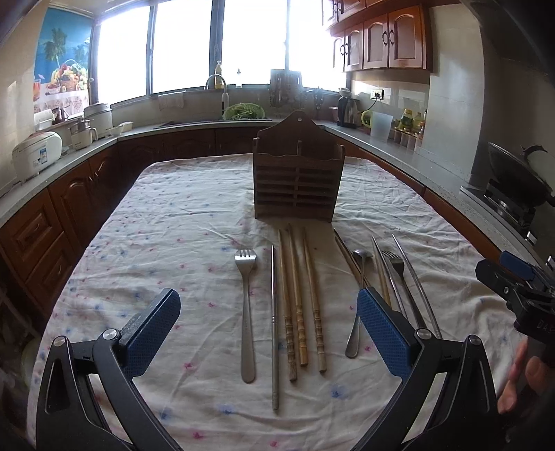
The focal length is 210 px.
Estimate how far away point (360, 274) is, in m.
0.27
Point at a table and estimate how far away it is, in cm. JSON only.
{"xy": [166, 221], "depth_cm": 35.9}
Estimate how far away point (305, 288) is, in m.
0.25
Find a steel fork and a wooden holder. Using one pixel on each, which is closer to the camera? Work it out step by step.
Steel fork: pixel (247, 305), depth: about 22.8 cm
Wooden holder: pixel (299, 173), depth: about 33.3 cm
Compare the depths: 22.8 < 33.3
Closer to the camera: steel fork
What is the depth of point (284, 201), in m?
0.36
